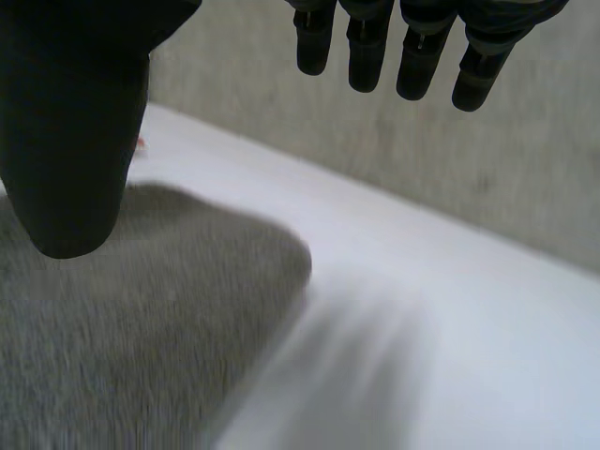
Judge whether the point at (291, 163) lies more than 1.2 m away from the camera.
No.

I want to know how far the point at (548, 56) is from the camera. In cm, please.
It's about 49.7 cm away.

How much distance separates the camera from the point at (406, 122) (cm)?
That's 61.3 cm.

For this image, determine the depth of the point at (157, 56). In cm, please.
I'd say 85.9 cm.

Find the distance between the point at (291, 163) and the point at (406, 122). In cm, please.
roughly 21.6 cm

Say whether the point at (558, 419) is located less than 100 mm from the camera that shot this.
No.

